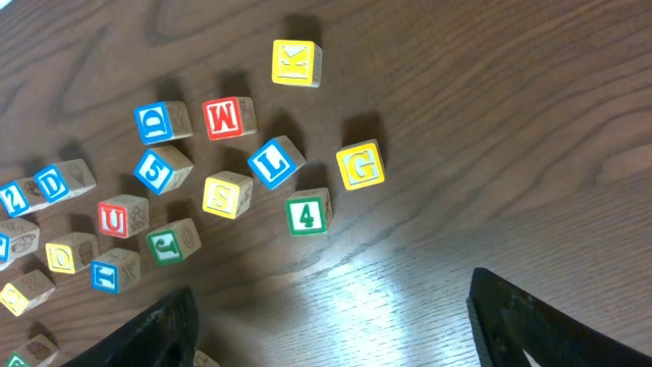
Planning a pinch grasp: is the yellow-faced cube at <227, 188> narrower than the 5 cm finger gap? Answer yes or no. yes
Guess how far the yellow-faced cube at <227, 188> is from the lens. about 26.8 cm
